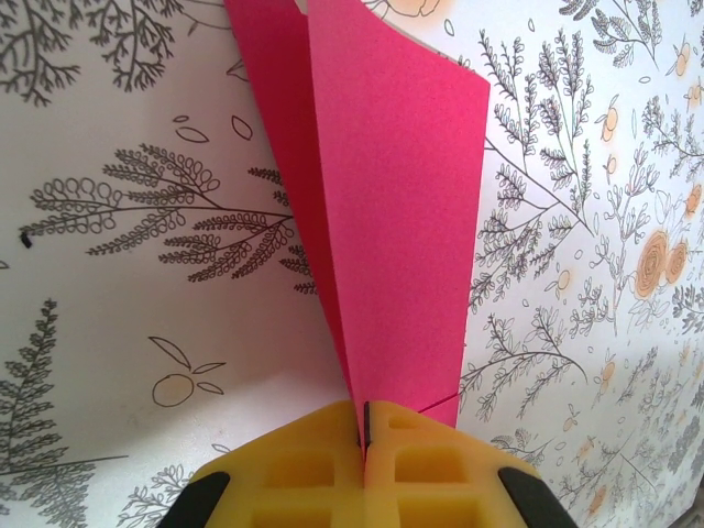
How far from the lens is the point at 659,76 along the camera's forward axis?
0.637ft

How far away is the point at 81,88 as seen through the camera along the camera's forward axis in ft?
0.235

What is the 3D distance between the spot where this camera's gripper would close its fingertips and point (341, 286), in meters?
0.032

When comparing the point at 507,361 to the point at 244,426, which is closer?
the point at 244,426

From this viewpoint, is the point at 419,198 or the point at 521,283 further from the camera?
the point at 521,283

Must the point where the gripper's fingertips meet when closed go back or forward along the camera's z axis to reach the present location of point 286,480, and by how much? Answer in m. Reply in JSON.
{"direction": "back", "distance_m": 0.021}

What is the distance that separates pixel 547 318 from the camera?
0.604ft

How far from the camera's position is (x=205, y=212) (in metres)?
0.088

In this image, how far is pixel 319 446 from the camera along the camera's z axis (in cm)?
7.1

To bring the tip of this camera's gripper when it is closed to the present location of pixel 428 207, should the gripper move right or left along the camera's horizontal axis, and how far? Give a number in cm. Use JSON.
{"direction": "right", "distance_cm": 1.9}

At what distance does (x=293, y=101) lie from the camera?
0.299 feet

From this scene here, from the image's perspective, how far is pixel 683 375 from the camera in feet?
1.112

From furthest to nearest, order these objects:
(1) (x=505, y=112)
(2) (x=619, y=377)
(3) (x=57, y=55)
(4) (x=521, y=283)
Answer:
(2) (x=619, y=377)
(4) (x=521, y=283)
(1) (x=505, y=112)
(3) (x=57, y=55)

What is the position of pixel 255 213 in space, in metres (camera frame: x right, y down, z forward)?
(-0.022, -0.011, 0.095)

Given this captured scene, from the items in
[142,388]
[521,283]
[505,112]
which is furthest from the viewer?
[521,283]

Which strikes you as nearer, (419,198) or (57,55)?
(57,55)

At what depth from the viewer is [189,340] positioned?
0.305ft

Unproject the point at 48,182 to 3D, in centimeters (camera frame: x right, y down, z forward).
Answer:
(-5.2, -1.4, 7.2)

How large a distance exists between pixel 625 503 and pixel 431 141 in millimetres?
353

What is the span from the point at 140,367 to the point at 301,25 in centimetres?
7.8

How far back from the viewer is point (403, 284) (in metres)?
0.122

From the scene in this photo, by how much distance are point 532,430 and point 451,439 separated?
0.155 m

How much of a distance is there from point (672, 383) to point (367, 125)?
34.9 centimetres

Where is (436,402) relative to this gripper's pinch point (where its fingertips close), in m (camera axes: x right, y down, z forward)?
(0.025, 0.012, 0.051)

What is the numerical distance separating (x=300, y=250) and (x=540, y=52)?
10.6 centimetres

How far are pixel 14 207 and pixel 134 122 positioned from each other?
0.024 meters

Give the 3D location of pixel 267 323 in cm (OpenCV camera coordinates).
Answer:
(-2.1, 1.4, 10.3)
